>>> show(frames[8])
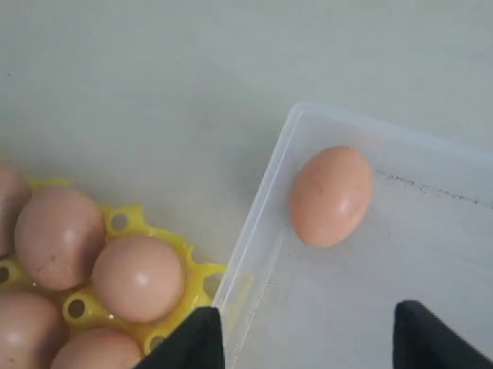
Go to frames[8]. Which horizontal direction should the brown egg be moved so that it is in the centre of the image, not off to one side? left
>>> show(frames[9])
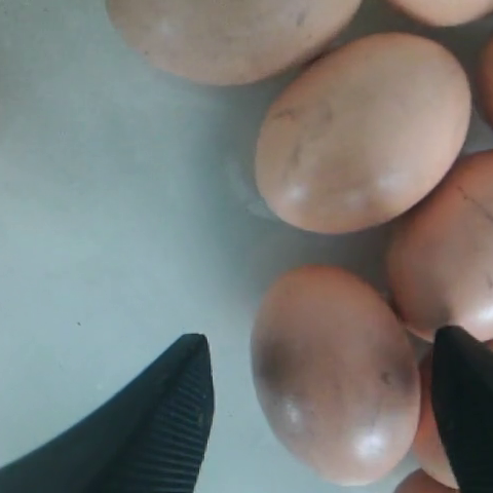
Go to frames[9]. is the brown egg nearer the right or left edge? right
